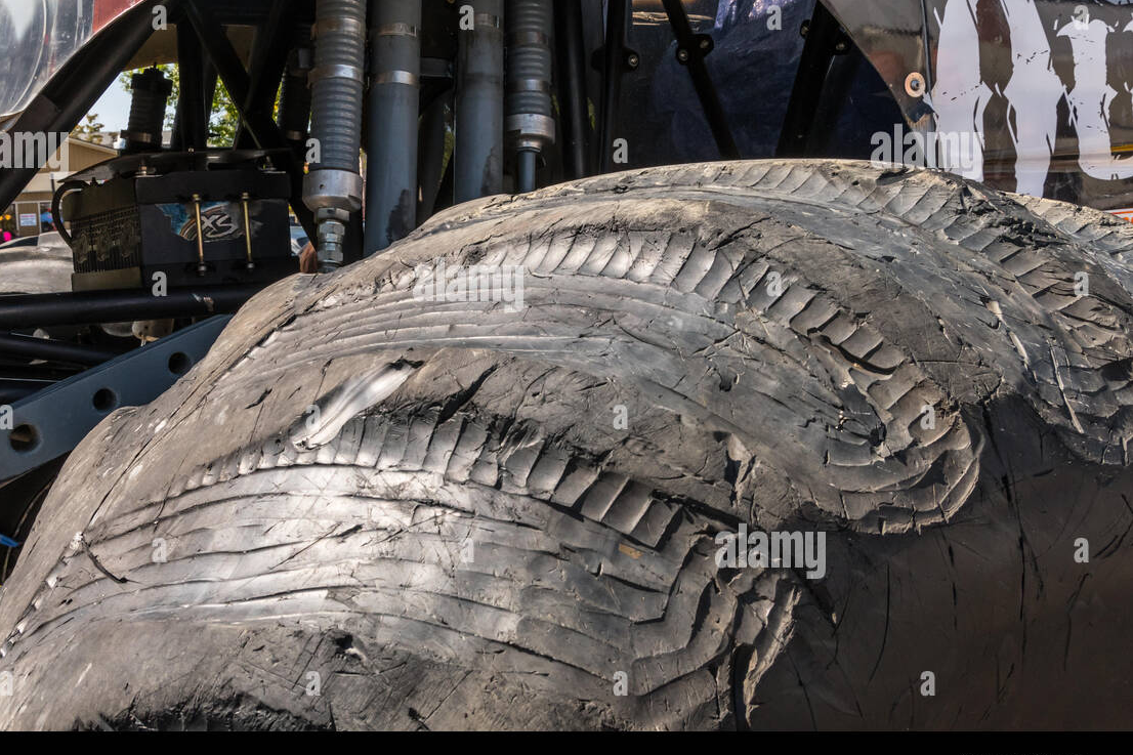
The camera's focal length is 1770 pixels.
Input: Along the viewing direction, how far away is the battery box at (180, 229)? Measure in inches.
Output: 137.2 inches.
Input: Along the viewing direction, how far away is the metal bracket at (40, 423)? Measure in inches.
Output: 126.1 inches.
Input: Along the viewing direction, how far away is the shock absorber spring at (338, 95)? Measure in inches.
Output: 125.9 inches.
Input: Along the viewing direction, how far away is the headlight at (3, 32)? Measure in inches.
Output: 116.5 inches.
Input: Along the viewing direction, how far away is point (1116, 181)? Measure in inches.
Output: 118.3 inches.
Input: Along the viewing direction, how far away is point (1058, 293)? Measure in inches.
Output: 92.1 inches.
